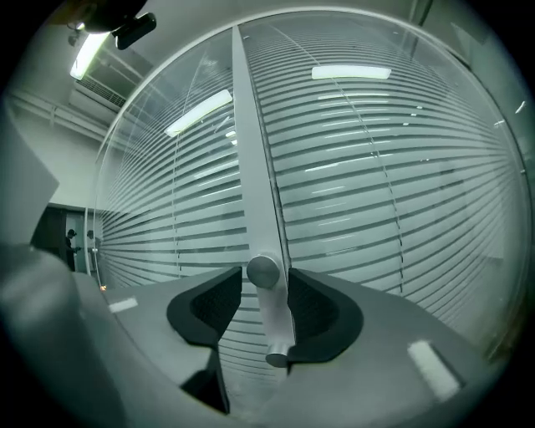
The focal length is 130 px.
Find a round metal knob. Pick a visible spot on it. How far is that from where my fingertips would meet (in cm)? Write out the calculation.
Where the fingertips would meet: at (259, 269), depth ≈ 10.7 cm
Round metal knob: at (263, 272), depth ≈ 10.5 cm
Ahead = object depth - fingertip depth = 10.5 - 10.7 = -0.2 cm
Right of the fingertips ≈ 0.4 cm
Down from the fingertips ≈ 0.1 cm
Distance = sqrt(ahead^2 + right^2 + down^2) = sqrt((-0.2)^2 + 0.4^2 + 0.1^2) = 0.5 cm
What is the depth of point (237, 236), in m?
0.166
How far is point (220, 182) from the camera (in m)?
0.182
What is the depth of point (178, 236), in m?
0.195
